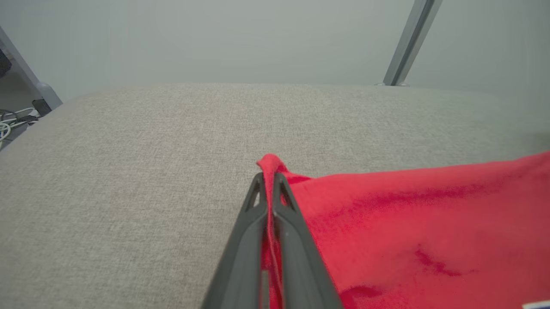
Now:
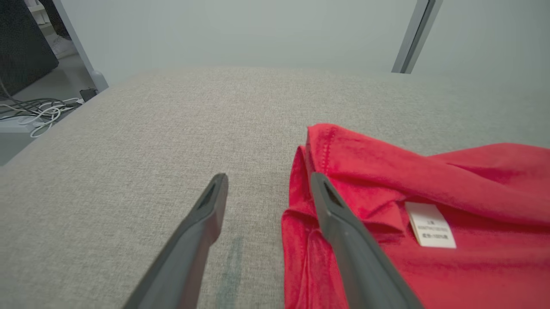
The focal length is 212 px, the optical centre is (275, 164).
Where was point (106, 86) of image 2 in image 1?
[58, 101]
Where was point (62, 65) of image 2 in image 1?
[16, 68]
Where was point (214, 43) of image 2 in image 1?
[181, 51]
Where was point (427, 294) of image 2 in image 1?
out of view
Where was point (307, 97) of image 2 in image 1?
[293, 153]
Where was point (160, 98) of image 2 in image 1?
[88, 157]
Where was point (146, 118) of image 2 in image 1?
[58, 202]
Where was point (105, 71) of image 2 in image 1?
[53, 83]
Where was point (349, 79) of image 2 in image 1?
[345, 116]
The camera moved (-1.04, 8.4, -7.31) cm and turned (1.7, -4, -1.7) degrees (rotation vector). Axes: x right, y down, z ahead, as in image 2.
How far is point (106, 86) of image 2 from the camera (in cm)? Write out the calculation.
Match in image 1: (58, 101)
Lens distortion: too large to triangulate
Estimated depth ≈ 73.2 cm
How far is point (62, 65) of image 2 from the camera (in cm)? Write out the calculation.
Match in image 1: (16, 68)
Lens distortion: too large to triangulate
Estimated depth ≈ 136.0 cm
